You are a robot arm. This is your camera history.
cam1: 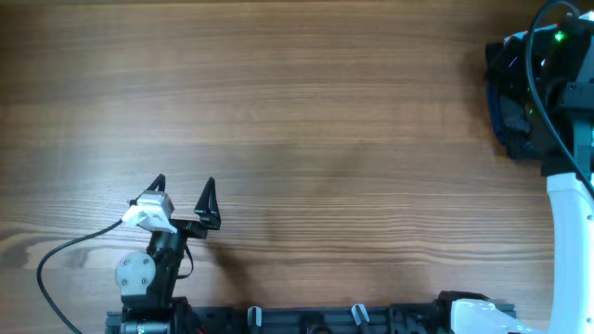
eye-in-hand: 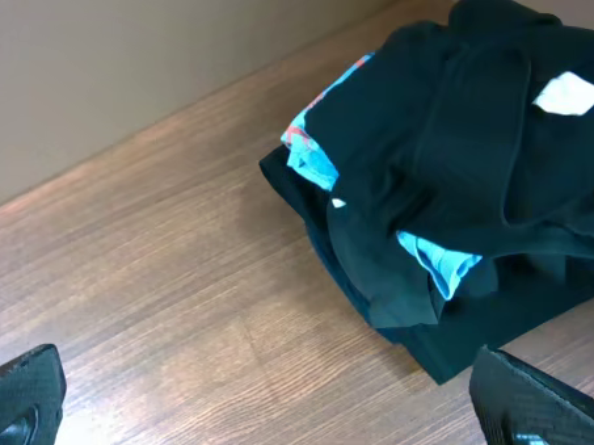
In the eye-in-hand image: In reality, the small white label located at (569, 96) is 2.8 centimetres wide.
